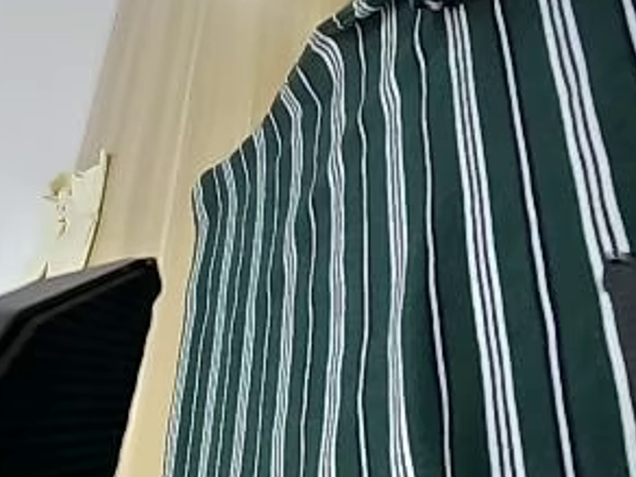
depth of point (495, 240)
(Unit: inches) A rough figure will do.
It's 7 inches away.
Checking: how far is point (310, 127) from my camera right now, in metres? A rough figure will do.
Maybe 0.29 metres.
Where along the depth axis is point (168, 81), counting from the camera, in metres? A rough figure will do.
It's roughly 0.56 metres from the lens.
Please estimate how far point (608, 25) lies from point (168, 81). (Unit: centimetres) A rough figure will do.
Just about 46 centimetres.
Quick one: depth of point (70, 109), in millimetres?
Maybe 849 millimetres.
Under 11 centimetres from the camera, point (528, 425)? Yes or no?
no
